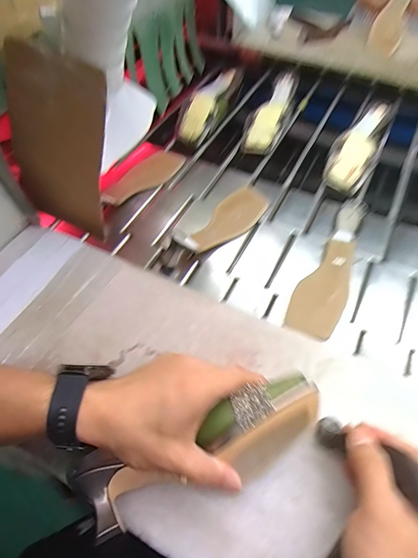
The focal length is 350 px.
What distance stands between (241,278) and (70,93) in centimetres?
32.3

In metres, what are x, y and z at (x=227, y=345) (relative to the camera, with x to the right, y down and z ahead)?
(0.022, 0.078, 0.415)

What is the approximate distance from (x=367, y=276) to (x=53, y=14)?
0.51 m

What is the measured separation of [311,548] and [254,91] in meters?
0.88

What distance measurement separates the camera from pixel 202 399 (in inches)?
10.73

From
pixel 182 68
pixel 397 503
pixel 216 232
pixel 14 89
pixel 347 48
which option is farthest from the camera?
pixel 347 48

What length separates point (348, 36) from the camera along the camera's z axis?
0.85 m

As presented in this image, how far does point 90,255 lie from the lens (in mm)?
491

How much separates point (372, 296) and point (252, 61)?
69.2cm

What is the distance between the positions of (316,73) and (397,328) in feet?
2.23

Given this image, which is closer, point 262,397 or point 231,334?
point 262,397

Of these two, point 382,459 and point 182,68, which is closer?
point 382,459

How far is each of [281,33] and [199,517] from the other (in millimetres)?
1013

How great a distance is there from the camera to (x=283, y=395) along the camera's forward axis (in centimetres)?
28.9

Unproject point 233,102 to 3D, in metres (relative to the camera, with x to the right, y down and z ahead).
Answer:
(0.054, -0.391, 0.775)

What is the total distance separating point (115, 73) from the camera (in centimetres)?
43.2

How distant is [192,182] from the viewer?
65.5cm

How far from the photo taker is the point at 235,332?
0.42m

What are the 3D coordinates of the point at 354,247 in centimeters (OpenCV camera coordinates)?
(23.0, -4.9, 55.2)

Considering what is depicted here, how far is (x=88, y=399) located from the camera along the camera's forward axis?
0.27 m

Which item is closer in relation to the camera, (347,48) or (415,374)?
(415,374)

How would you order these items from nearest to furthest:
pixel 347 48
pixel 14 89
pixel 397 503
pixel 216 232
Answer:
pixel 397 503 < pixel 14 89 < pixel 216 232 < pixel 347 48

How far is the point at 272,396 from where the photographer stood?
0.960ft
